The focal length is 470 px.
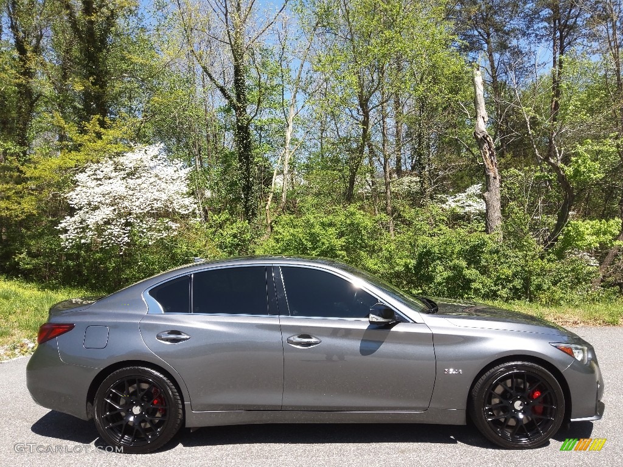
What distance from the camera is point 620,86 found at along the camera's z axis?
17359 mm

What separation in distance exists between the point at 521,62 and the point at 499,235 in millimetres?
19670

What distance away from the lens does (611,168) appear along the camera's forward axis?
18078 millimetres

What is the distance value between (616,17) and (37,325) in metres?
20.5

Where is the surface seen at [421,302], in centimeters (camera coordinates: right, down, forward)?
(105, 66, 446)

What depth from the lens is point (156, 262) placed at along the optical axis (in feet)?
49.3

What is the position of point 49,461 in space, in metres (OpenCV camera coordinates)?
(-2.03, 1.76, 3.62)

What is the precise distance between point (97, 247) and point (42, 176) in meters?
3.14

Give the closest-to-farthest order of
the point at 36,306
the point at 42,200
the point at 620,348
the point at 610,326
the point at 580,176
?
the point at 620,348 < the point at 610,326 < the point at 36,306 < the point at 580,176 < the point at 42,200

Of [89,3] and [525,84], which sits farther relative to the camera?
[525,84]

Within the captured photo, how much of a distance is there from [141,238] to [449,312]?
1292 cm

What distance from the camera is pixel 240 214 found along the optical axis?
2130cm

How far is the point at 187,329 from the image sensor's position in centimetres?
382

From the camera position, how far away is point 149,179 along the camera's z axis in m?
15.8

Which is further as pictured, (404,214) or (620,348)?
(404,214)

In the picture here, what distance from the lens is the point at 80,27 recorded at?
68.3ft

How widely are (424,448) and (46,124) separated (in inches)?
1003

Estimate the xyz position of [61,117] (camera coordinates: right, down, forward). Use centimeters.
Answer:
(-1051, -489, 1961)

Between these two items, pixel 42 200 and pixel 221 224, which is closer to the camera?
pixel 221 224

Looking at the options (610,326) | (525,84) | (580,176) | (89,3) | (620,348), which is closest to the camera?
(620,348)

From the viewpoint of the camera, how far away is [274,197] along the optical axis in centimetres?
2556

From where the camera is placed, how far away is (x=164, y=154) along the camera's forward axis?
60.6ft

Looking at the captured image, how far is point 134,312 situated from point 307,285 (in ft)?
4.85
